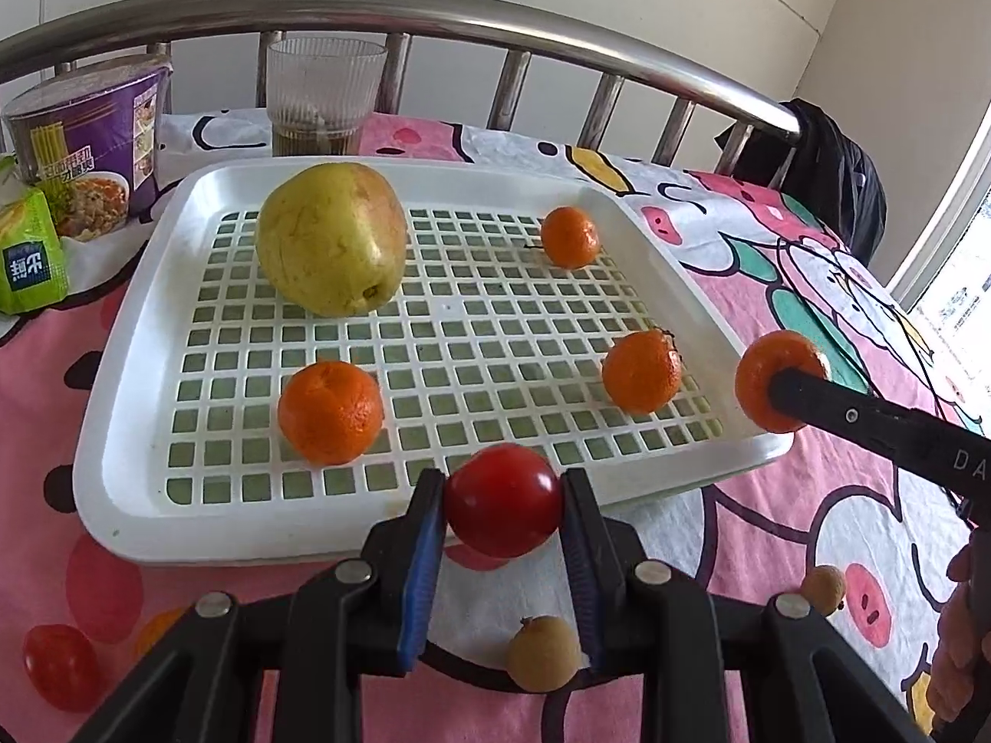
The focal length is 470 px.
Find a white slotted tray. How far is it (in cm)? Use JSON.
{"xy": [488, 346], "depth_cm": 22.9}
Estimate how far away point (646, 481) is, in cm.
16.2
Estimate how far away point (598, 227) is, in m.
0.343
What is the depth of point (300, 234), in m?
0.174
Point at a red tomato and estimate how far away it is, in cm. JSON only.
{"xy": [501, 502], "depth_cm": 10.5}
